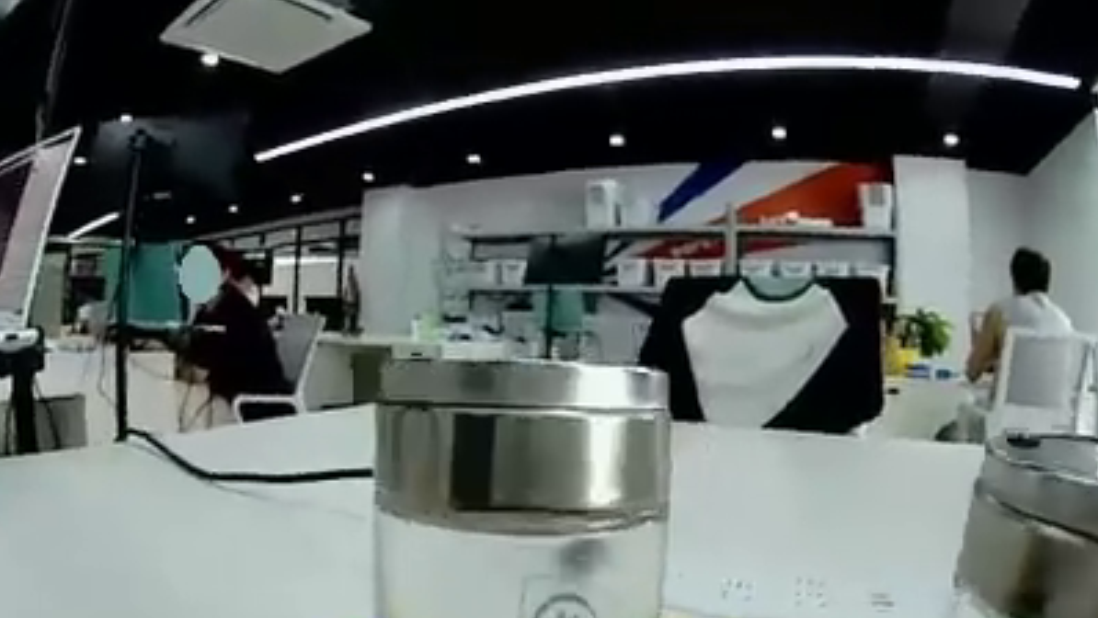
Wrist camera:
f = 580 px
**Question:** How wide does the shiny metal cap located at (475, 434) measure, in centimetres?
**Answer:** around 2.2 cm

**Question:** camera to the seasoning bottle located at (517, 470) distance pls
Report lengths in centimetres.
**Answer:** around 8.4 cm

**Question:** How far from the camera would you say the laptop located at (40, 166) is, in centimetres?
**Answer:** around 49.8 cm

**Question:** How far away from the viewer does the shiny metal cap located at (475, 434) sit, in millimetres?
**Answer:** around 85 mm

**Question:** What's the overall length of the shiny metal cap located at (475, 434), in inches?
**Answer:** around 1.9 in

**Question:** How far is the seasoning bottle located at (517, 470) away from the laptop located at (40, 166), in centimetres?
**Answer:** around 75.9 cm

